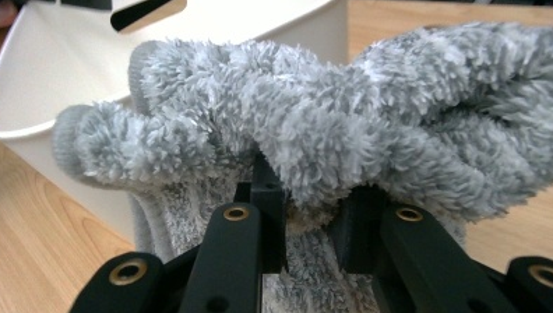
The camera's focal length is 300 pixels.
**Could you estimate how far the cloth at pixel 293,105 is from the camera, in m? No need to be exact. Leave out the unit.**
0.07

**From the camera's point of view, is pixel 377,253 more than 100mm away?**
no

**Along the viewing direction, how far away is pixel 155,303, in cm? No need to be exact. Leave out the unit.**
5

